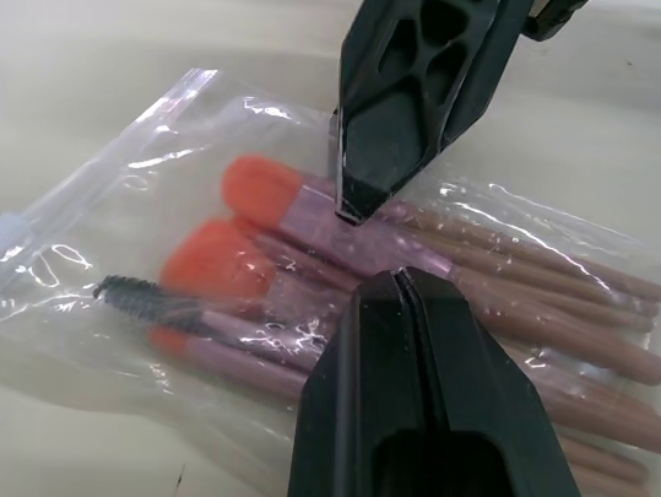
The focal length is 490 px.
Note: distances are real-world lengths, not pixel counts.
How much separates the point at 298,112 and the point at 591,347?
103 millimetres

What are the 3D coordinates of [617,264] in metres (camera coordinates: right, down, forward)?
(0.074, 0.004, 0.122)

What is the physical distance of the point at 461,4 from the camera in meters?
0.086

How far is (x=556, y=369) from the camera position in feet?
0.340

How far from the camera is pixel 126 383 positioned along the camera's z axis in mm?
100

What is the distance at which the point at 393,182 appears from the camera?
10.1 cm

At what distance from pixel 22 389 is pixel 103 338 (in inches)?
0.68

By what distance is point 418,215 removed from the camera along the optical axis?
0.120 m

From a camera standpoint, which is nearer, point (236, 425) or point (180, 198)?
point (236, 425)

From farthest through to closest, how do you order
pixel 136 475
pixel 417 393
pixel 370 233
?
pixel 370 233 > pixel 136 475 > pixel 417 393

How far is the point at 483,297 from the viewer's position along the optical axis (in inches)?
4.22

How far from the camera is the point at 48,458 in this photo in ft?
0.306

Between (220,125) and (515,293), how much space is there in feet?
0.310

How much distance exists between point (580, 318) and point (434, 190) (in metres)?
0.049

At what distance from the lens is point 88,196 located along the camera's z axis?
12.7cm

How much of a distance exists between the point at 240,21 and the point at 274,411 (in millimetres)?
151

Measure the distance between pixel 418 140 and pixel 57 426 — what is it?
0.296ft

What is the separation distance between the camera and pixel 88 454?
0.094 m

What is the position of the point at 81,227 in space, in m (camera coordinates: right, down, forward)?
(-0.061, -0.005, 0.121)

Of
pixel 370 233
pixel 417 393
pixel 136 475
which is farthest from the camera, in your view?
pixel 370 233

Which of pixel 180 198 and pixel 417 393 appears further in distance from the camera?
pixel 180 198

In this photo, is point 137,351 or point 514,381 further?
point 137,351

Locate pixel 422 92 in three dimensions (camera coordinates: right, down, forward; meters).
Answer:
(0.017, -0.030, 0.091)
